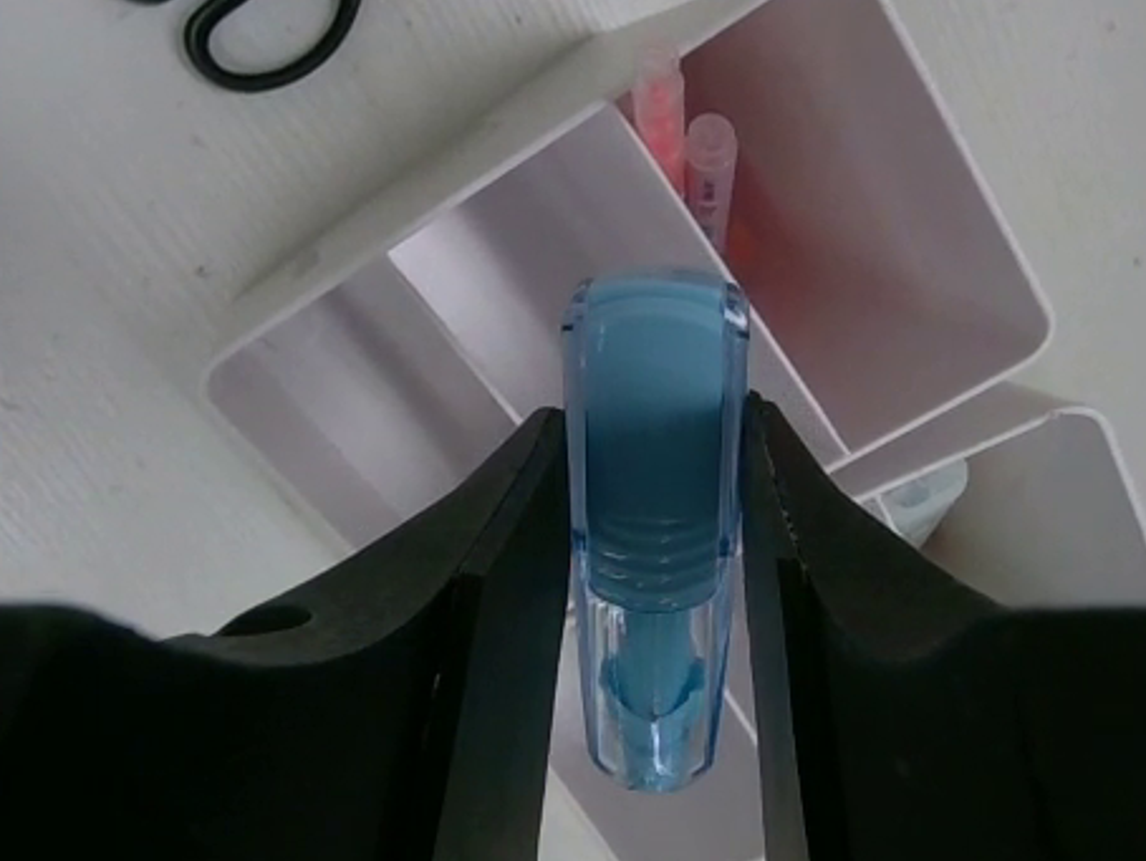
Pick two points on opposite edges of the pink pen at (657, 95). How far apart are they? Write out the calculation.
Physical size ≈ 2.2 cm
Edge pixels: (657, 46), (657, 162)
Size in the image = 162 - 46 = 116 px
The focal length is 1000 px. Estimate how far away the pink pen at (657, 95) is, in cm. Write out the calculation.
Distance from the camera = focal length · physical size / size in the image = 1000 · 2.2 / 116 = 19.0 cm
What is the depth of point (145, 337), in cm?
26.3
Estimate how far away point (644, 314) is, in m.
0.134
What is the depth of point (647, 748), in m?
0.150
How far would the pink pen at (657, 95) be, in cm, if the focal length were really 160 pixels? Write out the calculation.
Distance from the camera = focal length · physical size / size in the image = 160 · 2.2 / 116 = 3.0 cm
